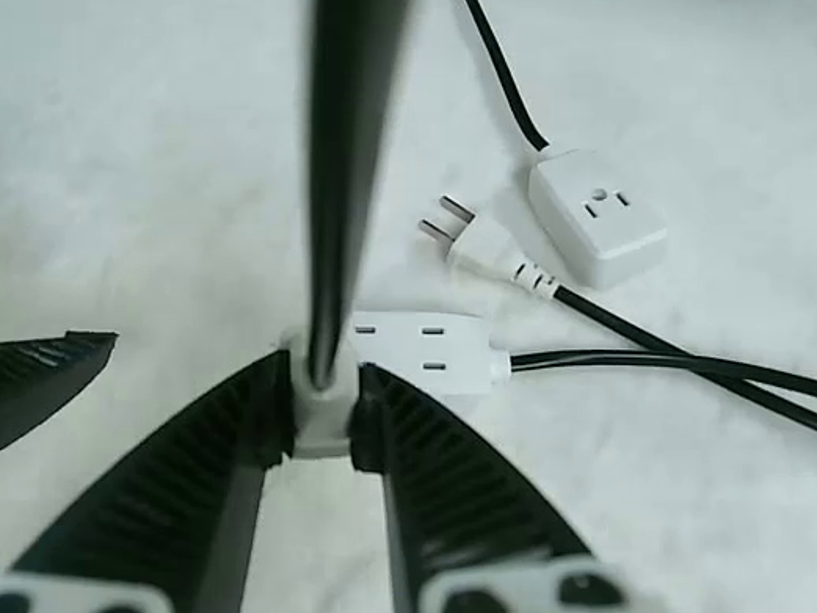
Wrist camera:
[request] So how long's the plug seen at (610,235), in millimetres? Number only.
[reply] 49
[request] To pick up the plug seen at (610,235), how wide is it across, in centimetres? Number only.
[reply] 3.1
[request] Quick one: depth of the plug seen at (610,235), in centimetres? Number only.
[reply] 23.4
